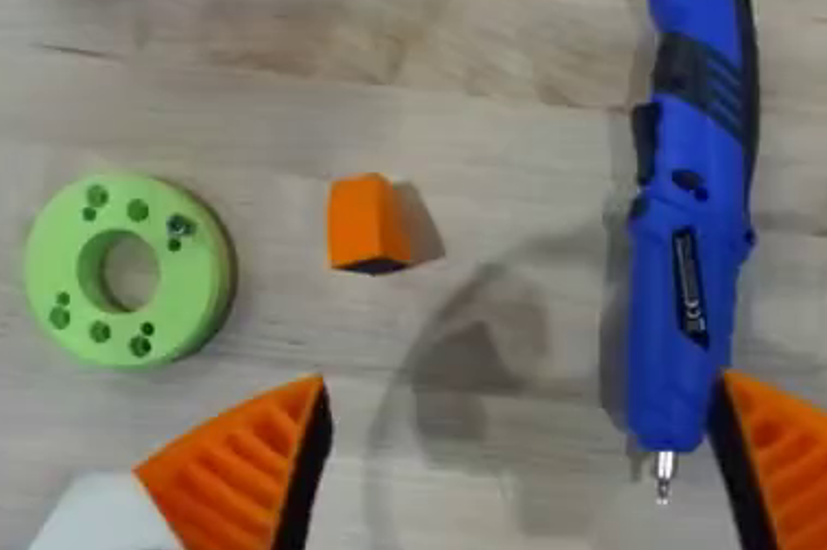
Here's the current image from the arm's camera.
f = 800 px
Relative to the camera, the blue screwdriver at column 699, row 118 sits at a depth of 0.332 metres.
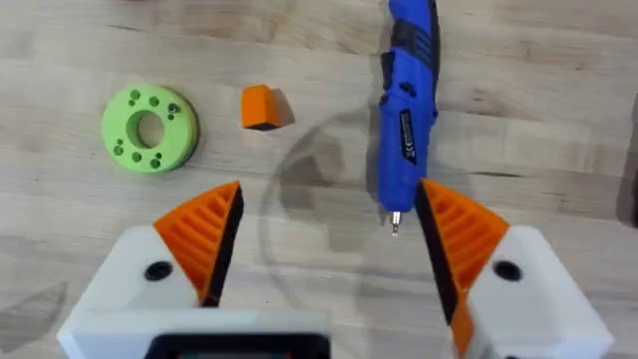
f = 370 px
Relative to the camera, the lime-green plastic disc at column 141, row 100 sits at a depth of 0.352 metres.
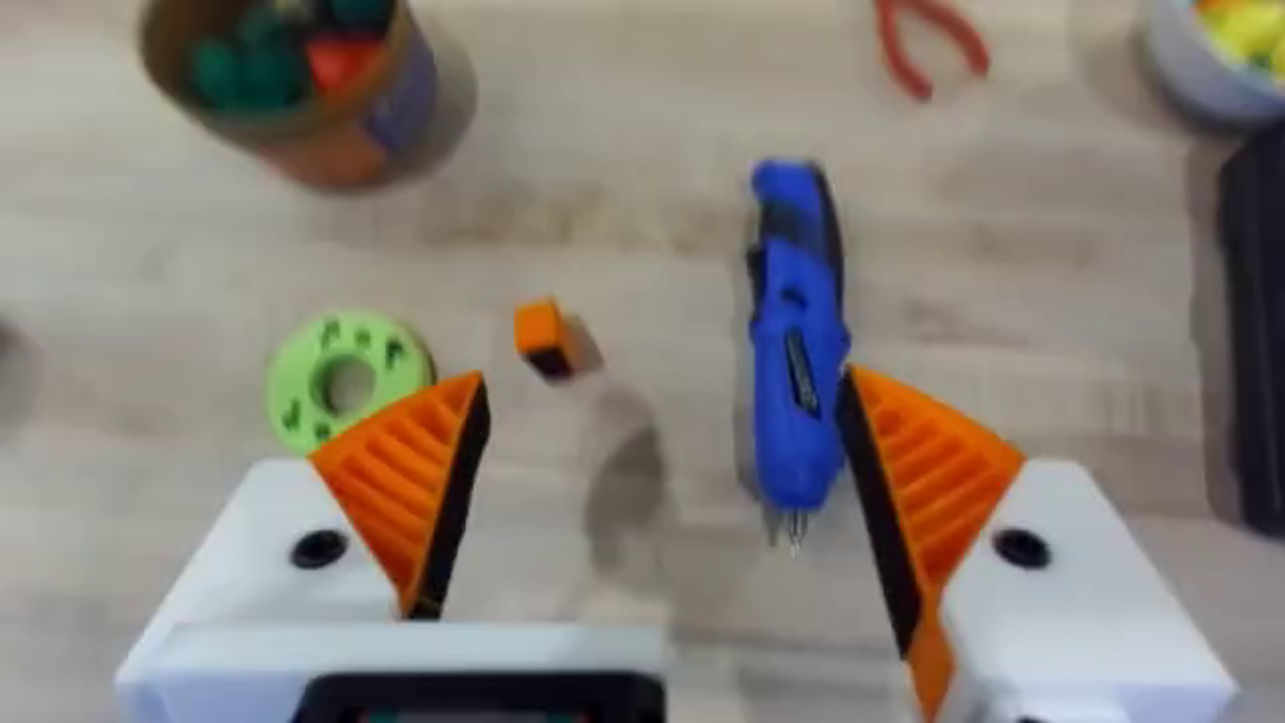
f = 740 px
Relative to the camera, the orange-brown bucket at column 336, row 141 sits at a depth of 0.394 metres.
